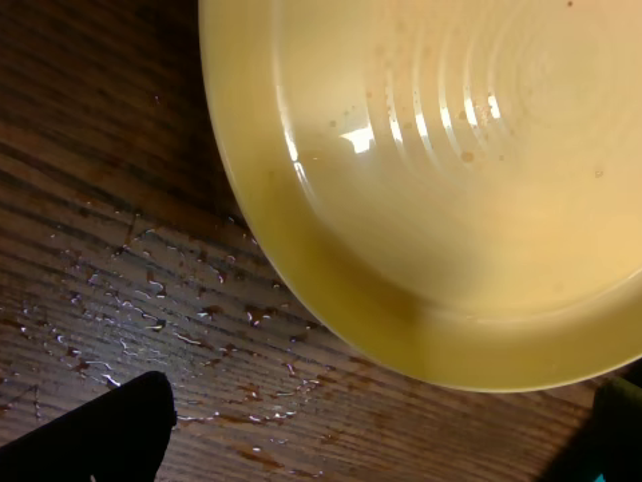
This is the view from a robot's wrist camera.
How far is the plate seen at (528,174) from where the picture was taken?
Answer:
0.138 metres
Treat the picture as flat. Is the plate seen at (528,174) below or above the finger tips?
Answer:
above
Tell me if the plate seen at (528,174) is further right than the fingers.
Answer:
yes
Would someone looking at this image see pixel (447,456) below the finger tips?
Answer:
yes
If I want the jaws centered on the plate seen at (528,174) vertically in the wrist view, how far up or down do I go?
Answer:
up: 0.031 metres
